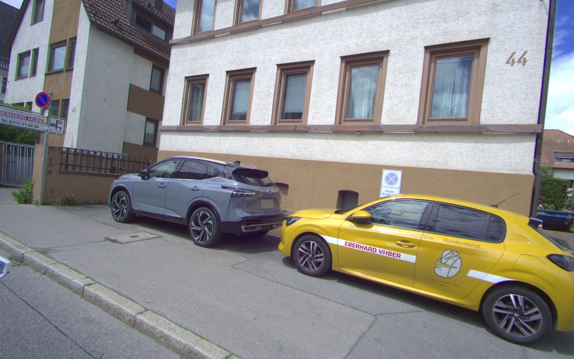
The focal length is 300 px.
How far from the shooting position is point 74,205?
8.34 m

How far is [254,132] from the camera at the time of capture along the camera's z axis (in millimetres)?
8209

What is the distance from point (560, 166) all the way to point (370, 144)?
1583 inches

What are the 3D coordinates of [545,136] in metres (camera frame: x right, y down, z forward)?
(4.46, -0.85, 5.11)

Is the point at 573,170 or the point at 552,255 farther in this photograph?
the point at 573,170

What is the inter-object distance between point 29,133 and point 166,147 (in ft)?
25.1

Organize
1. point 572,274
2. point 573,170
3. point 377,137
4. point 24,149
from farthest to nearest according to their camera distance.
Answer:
point 573,170
point 24,149
point 377,137
point 572,274

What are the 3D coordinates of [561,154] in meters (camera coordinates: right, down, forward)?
(32.98, -3.80, 35.58)

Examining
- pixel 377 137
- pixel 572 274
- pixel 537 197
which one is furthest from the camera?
pixel 377 137

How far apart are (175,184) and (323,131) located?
3.52m

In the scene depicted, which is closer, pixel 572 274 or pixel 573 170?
pixel 572 274

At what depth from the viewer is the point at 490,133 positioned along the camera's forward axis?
5.49 meters

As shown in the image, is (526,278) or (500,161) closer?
(526,278)

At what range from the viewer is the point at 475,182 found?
550 centimetres

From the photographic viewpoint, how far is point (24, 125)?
11917mm

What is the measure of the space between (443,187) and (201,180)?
4.71 meters

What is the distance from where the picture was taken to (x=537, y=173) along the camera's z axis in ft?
16.8

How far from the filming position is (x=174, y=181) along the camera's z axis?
591cm

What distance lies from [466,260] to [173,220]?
5.02 meters

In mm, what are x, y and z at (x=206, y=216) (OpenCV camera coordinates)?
(-1512, 511, 5462)

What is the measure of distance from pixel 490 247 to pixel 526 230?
447mm

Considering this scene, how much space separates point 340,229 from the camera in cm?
429

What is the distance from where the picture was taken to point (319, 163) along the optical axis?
23.4 ft
